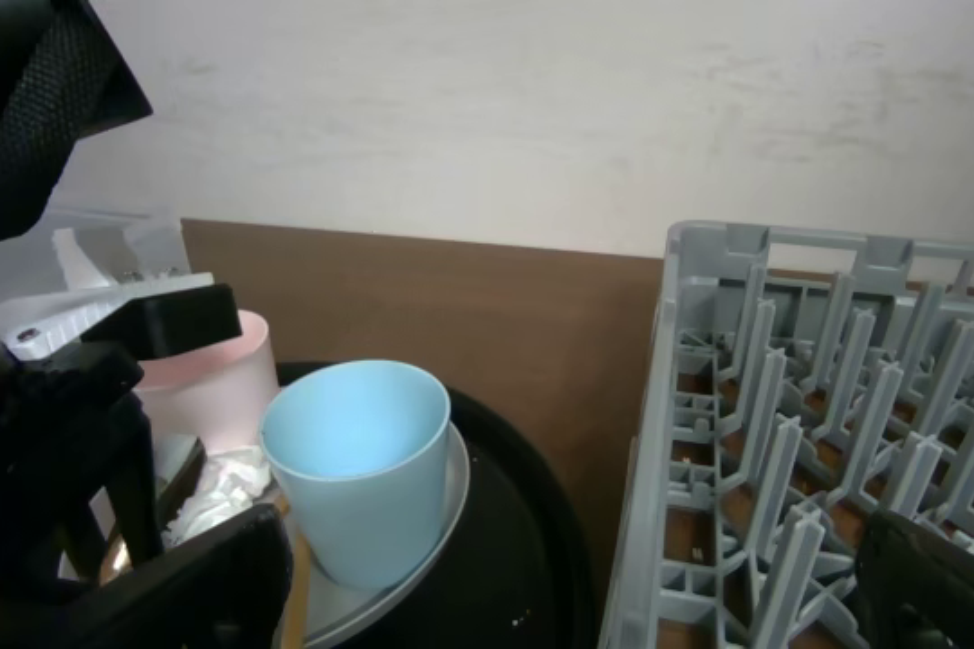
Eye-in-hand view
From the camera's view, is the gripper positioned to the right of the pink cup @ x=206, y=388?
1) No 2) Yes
2)

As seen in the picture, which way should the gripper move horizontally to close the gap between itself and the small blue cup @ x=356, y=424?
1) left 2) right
1)

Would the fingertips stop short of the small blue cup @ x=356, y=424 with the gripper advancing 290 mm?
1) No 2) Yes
1)

